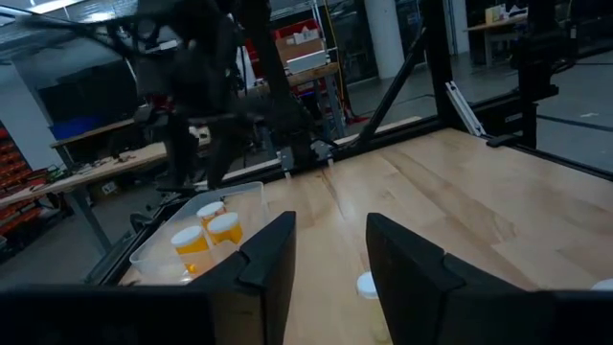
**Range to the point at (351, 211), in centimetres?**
I'd say 52.1 cm.

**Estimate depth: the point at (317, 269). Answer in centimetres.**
Estimated at 40.5 cm.

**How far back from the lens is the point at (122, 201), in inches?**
The point at (122, 201) sits about 149.3 in away.

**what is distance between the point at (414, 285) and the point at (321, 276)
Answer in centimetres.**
Straight line: 33.7 cm.

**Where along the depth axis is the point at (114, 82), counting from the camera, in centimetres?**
Depth: 416.7 cm.

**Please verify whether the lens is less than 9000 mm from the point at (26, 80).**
Yes.

